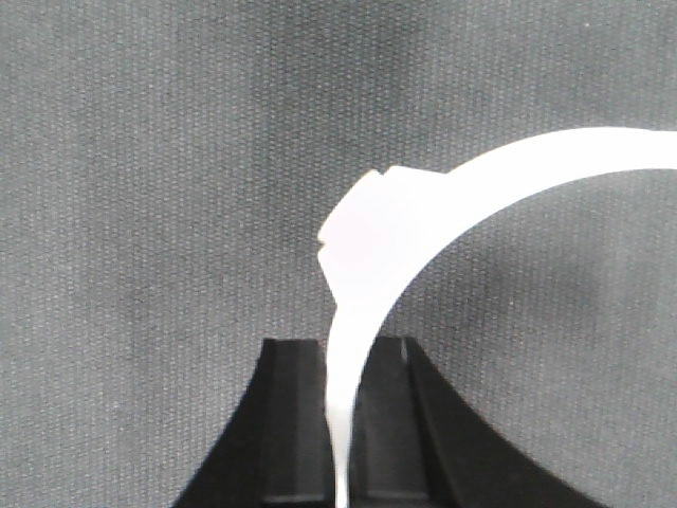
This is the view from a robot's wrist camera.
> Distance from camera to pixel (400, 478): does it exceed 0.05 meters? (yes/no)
yes
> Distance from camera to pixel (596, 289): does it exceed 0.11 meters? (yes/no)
yes
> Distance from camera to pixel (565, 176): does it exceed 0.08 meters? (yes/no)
yes
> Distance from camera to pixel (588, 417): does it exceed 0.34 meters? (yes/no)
no
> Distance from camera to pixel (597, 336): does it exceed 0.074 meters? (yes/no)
yes
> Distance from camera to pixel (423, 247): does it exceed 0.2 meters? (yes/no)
no
